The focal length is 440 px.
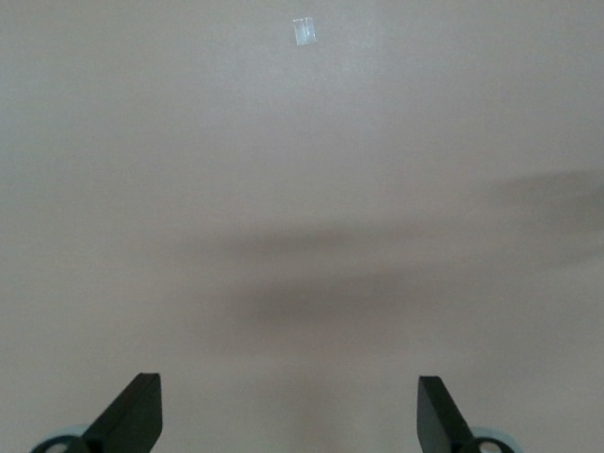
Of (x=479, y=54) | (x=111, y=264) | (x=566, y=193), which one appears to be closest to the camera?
(x=479, y=54)

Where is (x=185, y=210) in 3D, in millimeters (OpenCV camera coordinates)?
(-155, -21, 584)

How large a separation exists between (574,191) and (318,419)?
479mm

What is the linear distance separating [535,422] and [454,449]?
0.647 m

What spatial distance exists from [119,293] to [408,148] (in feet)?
1.442

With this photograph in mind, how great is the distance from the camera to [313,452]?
0.662 m

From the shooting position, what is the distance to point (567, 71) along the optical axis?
20.50 inches

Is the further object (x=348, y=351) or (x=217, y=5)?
(x=348, y=351)

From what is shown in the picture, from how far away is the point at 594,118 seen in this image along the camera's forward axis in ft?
1.745

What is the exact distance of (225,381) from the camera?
25.18 inches

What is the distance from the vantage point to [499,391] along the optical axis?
62.5 centimetres

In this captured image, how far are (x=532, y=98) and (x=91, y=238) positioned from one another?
1.981 ft

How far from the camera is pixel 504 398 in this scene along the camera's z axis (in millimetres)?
627

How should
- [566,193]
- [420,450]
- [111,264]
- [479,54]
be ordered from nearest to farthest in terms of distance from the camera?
[479,54] → [566,193] → [111,264] → [420,450]

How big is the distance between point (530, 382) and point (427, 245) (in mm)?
262

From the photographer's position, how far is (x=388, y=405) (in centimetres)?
63.8

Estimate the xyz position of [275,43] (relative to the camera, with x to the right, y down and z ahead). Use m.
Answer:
(-0.033, -0.224, 0.530)

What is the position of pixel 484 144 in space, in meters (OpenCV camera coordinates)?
(0.233, -0.105, 0.546)

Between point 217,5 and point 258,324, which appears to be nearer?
point 217,5

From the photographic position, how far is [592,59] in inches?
20.31

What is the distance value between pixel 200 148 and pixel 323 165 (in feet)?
0.522

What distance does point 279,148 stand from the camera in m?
0.560

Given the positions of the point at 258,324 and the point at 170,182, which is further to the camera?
the point at 258,324
